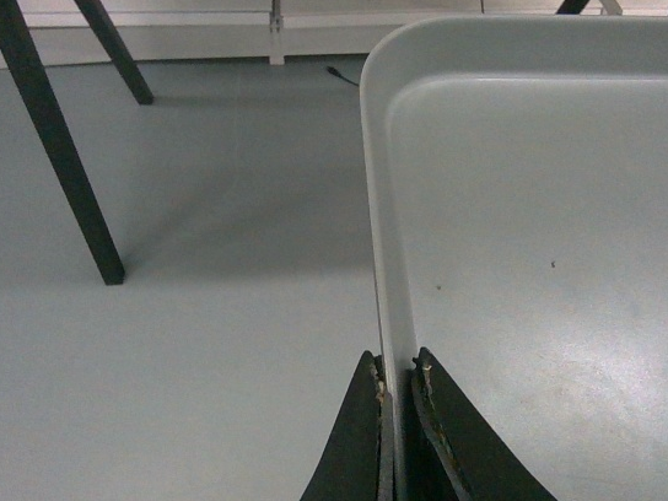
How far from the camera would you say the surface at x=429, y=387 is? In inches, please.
3.2
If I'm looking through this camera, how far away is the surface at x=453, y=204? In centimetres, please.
12.9
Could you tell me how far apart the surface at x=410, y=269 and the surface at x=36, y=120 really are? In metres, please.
0.874
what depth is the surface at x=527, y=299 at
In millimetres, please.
113
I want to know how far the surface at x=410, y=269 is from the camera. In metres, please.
0.117
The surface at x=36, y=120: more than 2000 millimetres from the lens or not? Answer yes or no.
No
